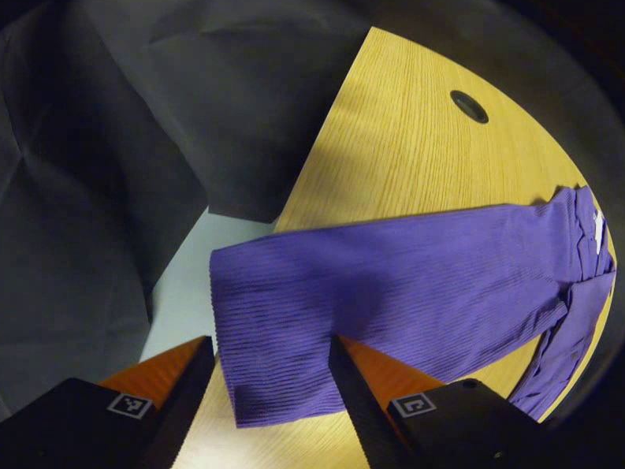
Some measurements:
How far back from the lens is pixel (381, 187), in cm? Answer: 16.9
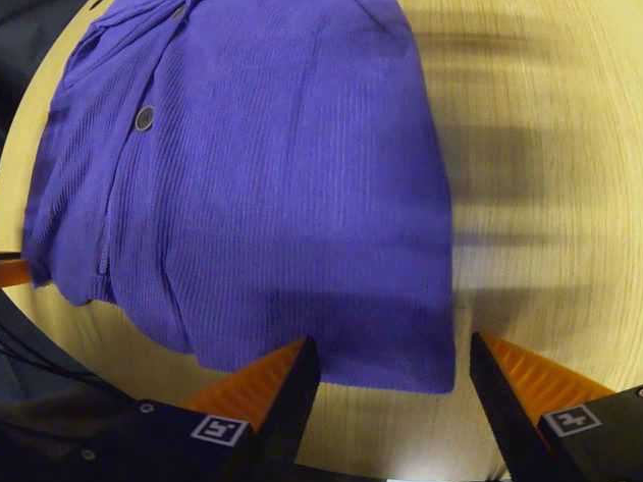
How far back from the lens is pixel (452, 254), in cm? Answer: 13.6
